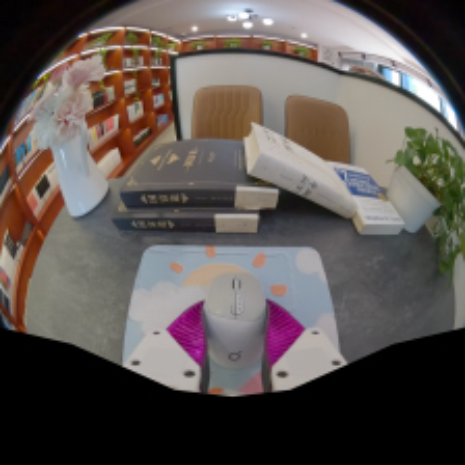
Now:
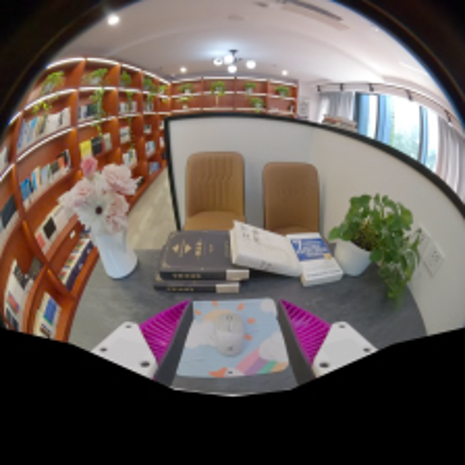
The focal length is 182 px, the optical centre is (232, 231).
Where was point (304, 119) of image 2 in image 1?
[329, 65]
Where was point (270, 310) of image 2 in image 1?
[315, 270]
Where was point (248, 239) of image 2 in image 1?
[275, 143]
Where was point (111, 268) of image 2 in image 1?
[72, 203]
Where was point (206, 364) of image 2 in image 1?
hidden
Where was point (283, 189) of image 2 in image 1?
[309, 127]
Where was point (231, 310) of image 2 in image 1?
[241, 266]
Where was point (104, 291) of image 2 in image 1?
[61, 236]
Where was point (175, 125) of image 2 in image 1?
[182, 63]
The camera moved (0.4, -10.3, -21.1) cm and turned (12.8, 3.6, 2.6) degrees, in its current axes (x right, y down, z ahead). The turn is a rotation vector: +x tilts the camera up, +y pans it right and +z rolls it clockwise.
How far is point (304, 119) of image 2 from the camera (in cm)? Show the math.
Same point in image 1: (329, 65)
Lens distortion: too large to triangulate
Depth by eye ≈ 113.2 cm
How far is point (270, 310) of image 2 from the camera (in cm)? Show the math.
Same point in image 1: (315, 270)
Lens distortion: too large to triangulate
Depth by eye ≈ 42.5 cm
